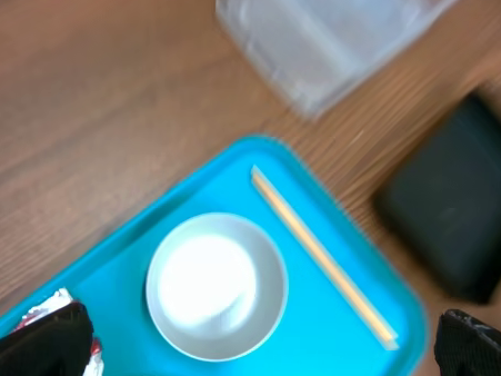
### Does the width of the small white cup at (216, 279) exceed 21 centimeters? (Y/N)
N

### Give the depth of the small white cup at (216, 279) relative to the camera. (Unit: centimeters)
34.2 centimeters

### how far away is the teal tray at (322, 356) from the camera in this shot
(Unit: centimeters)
36.9 centimeters

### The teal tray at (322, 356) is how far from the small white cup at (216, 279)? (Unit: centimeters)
13.8 centimeters

